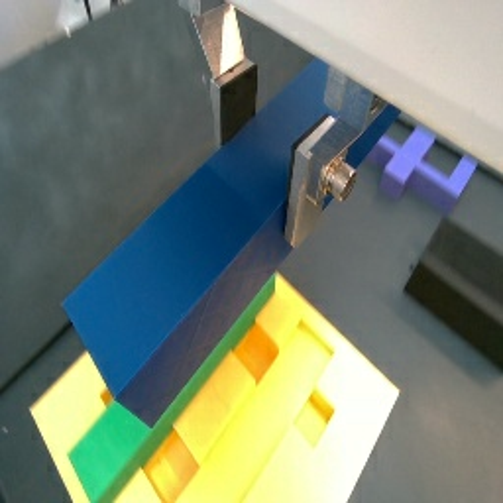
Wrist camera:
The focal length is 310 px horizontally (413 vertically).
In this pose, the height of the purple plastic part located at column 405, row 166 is 0.031 m.
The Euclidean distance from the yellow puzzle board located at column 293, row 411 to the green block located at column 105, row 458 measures 0.153 m.
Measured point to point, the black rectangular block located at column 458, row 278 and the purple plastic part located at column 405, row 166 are 0.135 m apart.
